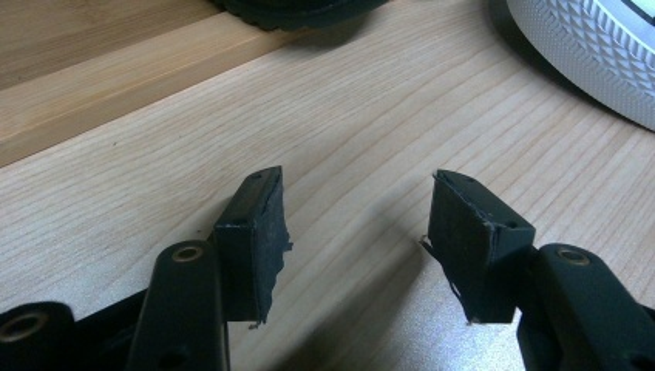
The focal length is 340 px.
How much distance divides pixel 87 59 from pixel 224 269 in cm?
11.0

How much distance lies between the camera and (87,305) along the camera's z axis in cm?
9.3

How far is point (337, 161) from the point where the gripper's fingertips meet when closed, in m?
0.021

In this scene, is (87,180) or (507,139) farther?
(507,139)

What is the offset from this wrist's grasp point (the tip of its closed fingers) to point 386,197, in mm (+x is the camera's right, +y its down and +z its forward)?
(12, -3, 6)

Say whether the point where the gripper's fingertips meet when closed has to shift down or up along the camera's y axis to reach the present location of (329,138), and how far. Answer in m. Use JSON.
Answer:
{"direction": "up", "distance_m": 0.026}

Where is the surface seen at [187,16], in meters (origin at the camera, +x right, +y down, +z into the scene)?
(-0.060, -0.072, 0.142)

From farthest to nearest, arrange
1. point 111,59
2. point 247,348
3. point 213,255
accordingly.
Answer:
point 111,59, point 247,348, point 213,255

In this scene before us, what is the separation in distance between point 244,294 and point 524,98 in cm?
14.8

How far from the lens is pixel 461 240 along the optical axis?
7.9 cm

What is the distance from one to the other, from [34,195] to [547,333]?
0.143 metres

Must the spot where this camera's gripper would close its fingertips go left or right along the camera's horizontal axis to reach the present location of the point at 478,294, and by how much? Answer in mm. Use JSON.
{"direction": "right", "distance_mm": 23}

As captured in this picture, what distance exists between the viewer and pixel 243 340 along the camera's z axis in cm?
9.4

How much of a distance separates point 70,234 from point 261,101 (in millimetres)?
78

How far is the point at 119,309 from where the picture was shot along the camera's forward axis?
0.062 m

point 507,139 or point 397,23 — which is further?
point 397,23

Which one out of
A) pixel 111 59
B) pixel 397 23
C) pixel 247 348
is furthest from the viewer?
pixel 397 23

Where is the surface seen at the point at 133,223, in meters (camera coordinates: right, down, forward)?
(-0.061, 0.012, 0.105)

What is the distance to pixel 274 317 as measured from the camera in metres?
0.097

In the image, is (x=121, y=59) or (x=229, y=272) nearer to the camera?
(x=229, y=272)

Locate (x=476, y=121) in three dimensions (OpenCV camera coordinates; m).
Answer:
(0.063, -0.027, 0.141)

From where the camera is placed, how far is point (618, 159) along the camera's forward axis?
0.140m

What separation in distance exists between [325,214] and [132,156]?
0.070 m

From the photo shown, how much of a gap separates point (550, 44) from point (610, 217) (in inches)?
2.97

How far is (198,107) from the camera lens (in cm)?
12.8

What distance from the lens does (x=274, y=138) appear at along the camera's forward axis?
126 millimetres

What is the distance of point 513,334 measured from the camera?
98 mm
